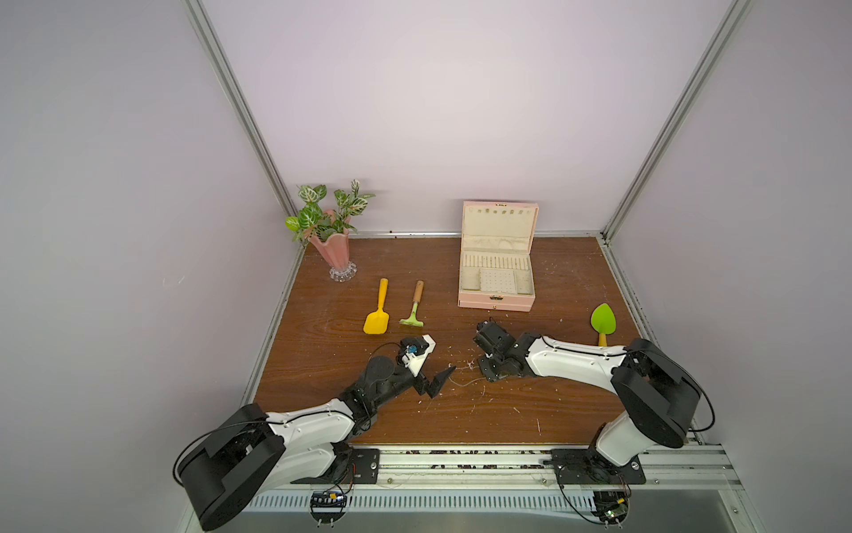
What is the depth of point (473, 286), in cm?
102.9
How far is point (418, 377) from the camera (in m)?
0.716
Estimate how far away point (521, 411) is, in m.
0.833
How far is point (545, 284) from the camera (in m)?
1.092
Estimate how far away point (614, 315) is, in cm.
99.8
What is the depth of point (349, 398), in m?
0.661
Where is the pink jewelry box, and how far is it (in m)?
(497, 268), 1.049 m
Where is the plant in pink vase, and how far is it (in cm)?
(329, 230), 96.6 cm
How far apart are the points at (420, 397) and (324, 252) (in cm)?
51.3
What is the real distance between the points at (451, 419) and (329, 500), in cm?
33.1
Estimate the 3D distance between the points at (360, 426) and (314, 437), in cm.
11.5
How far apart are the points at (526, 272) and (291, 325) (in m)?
0.761
